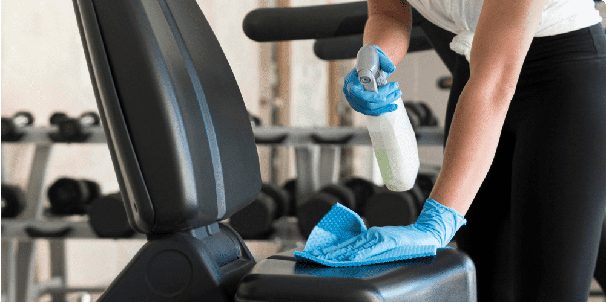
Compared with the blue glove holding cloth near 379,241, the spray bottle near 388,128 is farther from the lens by 17.1 centimeters.
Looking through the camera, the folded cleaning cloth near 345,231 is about 89.6 centimeters away.
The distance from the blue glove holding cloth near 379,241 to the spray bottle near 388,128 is 22.6 centimeters.
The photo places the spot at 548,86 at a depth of 118.3 centimeters.
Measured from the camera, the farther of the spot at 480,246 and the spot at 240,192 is the spot at 480,246.
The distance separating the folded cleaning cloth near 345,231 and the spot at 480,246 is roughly 51.8 centimeters.
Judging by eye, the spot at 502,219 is 130.2 centimeters from the camera.
